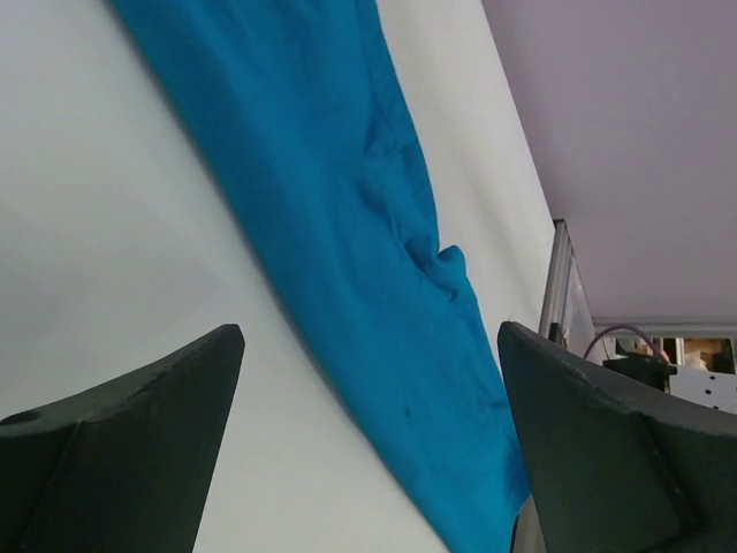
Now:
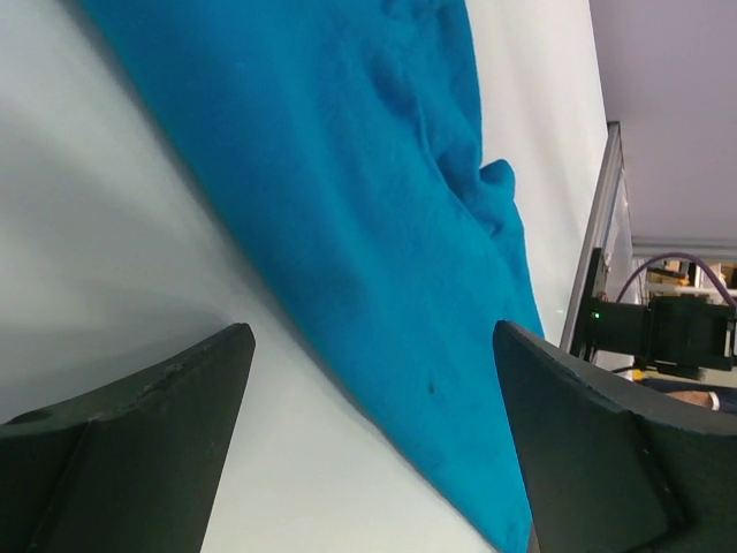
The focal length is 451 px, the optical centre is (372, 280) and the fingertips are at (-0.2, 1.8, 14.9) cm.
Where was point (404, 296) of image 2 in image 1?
[384, 336]
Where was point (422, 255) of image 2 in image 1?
[395, 309]
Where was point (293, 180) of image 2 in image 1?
[311, 252]
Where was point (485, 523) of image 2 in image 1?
[455, 538]
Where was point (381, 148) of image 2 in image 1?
[365, 235]
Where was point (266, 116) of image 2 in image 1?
[298, 215]
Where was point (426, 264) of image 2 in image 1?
[399, 316]
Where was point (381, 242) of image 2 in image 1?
[366, 297]
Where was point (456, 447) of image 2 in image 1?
[429, 465]
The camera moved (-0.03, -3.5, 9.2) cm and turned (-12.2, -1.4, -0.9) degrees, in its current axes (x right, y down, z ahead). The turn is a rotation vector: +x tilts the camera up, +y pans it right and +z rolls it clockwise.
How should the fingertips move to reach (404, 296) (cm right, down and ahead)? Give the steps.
In image 1: (384, 336)
Lens distortion: small
Corrected for the turn = (384, 336) rotated by (12.2, 1.4, 0.9) degrees = (395, 240)
Parallax in y = 240 - 296 = -56 px
Pixels from centre = 240 - 280 = -40 px
Depth = (focal length * move down - pixels from centre * move ahead) / parallax = (451 * (-3.5) - (-40) * 9.2) / (-56) = (-1578.5 - (-368)) / (-56) = -1210.5 / (-56) = 21.6 cm
Right of the camera = (x - centre x) * depth / focal length = (404 - 372) * 21.6 / 451 = 1.5 cm
Down from the camera = (y - centre y) * depth / focal length = (296 - 280) * 21.6 / 451 = 0.8 cm
From the fingertips = (right, down, depth) - fingertips = (1.5, 0.8, 21.6) - (-0.2, 1.8, 14.9) = (1.7, -1.0, 6.7) cm
Between the fingers? no
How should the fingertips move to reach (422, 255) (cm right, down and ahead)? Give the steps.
In image 1: (395, 309)
Lens distortion: small
Corrected for the turn = (395, 309) rotated by (12.2, 1.4, 0.9) degrees = (407, 213)
Parallax in y = 213 - 255 = -42 px
Pixels from centre = 213 - 280 = -67 px
Depth = (focal length * move down - pixels from centre * move ahead) / parallax = (451 * (-3.5) - (-67) * 9.2) / (-42) = (-1578.5 - (-616.4)) / (-42) = -962.1 / (-42) = 22.9 cm
Right of the camera = (x - centre x) * depth / focal length = (422 - 372) * 22.9 / 451 = 2.5 cm
Down from the camera = (y - centre y) * depth / focal length = (255 - 280) * 22.9 / 451 = -1.3 cm
From the fingertips = (right, down, depth) - fingertips = (2.5, -1.3, 22.9) - (-0.2, 1.8, 14.9) = (2.7, -3.1, 8.0) cm
Between the fingers? no
